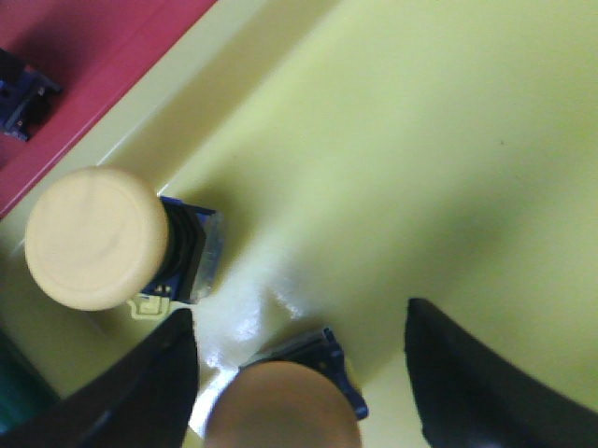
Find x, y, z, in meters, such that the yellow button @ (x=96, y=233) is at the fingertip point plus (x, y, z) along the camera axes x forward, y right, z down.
0.004, -0.055, -0.027
